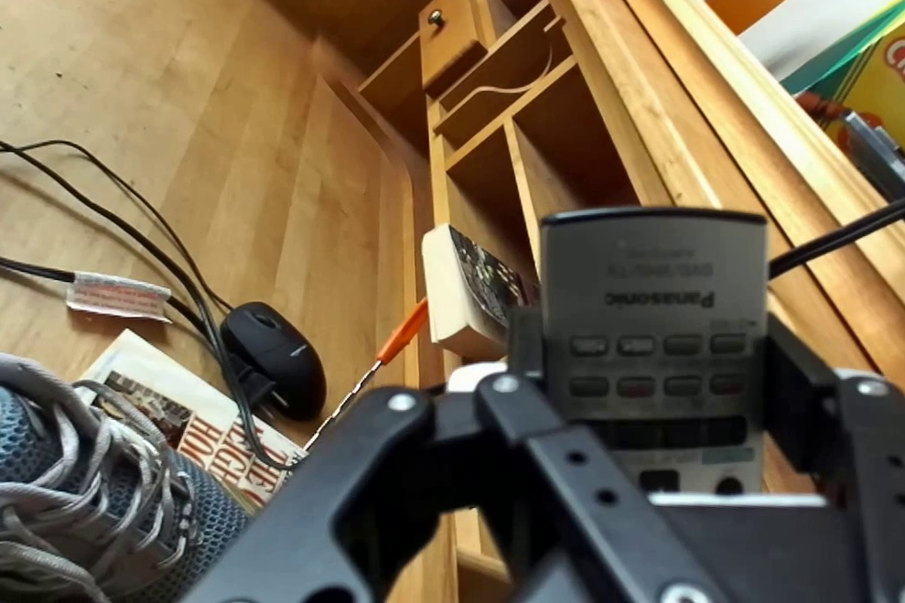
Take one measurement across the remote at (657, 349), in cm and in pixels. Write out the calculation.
True span ~ 4.7 cm
Opposite edges: (545, 348), (762, 351)
Span in pixels = sqrt((762 - 545)**2 + (351 - 348)**2) = 217 px
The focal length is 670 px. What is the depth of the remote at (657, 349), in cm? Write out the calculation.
Depth = focal length * true span / span in pixels = 670 * 4.7 / 217 = 14.5 cm
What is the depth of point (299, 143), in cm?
78.1
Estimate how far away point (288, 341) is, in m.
0.535
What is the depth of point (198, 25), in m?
0.753
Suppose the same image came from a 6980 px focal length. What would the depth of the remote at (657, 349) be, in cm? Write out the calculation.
Depth = focal length * true span / span in pixels = 6980 * 4.7 / 217 = 151.2 cm
